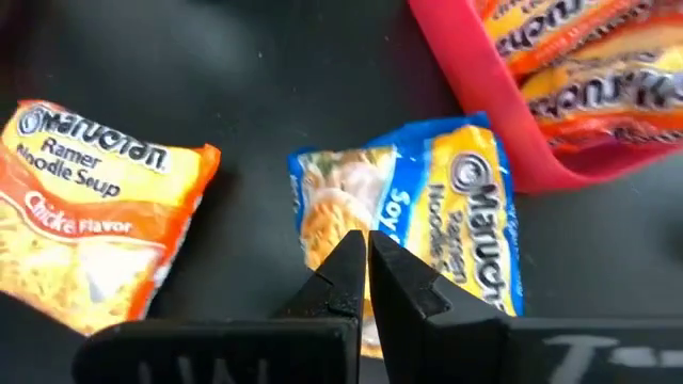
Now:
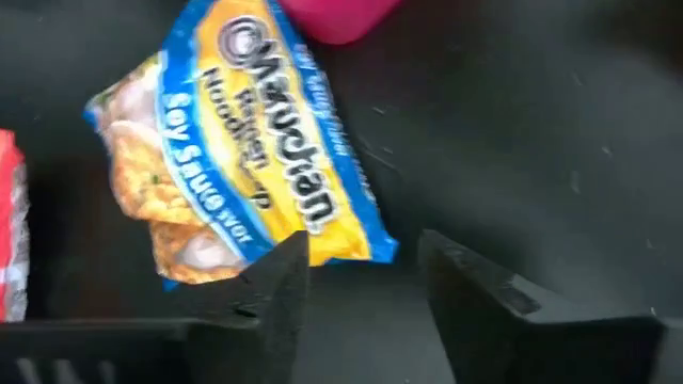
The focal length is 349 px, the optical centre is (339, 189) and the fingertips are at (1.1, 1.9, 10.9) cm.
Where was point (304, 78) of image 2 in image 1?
[507, 221]
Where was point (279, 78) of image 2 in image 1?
[489, 214]
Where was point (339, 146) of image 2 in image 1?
[519, 287]
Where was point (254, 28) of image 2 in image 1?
[481, 167]
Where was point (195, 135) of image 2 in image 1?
[402, 229]
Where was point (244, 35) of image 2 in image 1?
[470, 168]
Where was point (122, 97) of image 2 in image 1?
[348, 171]
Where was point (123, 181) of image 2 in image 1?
[319, 239]
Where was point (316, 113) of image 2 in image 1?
[512, 255]
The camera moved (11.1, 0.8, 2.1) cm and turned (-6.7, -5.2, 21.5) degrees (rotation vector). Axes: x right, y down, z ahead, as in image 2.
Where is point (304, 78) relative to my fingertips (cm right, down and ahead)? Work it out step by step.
In image 1: (507, 221)
Lens distortion: small
Corrected for the turn = (507, 221) rotated by (6.7, 5.2, -21.5) degrees = (541, 108)
Parallax in x = 541 − 304 = 237 px
Pixels from centre = 541 − 339 = 202 px
Depth = (focal length × move right − pixels from centre × move ahead) / parallax = (349 × 11.1 − 202 × 2.1) / 237 = (3873.9 − 424.2) / 237 = 3449.7 / 237 = 14.6 cm
Right of the camera = (x − centre x) × depth / focal length = (304 − 339) × 14.6 / 349 = -1.5 cm
Down from the camera = (y − centre y) × depth / focal length = (78 − 189) × 14.6 / 349 = -4.6 cm
From the fingertips = (right, down, depth) − fingertips = (-1.5, -4.6, 14.6) − (1.1, 1.9, 10.9) = (-2.6, -6.5, 3.7) cm
Would the fingertips close on that exact spot? no
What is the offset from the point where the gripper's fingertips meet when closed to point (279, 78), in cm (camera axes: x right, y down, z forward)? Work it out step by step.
In image 1: (489, 214)
Lens distortion: small
Corrected for the turn = (489, 214) rotated by (6.7, 5.2, -21.5) degrees = (520, 108)
Parallax in x = 520 − 279 = 241 px
Pixels from centre = 520 − 339 = 181 px
Depth = (focal length × move right − pixels from centre × move ahead) / parallax = (349 × 11.1 − 181 × 2.1) / 241 = (3873.9 − 380.1) / 241 = 3493.8 / 241 = 14.5 cm
Right of the camera = (x − centre x) × depth / focal length = (279 − 339) × 14.5 / 349 = -2.5 cm
Down from the camera = (y − centre y) × depth / focal length = (78 − 189) × 14.5 / 349 = -4.6 cm
From the fingertips = (right, down, depth) − fingertips = (-2.5, -4.6, 14.5) − (1.1, 1.9, 10.9) = (-3.6, -6.5, 3.6) cm
Would the fingertips close on that exact spot? no
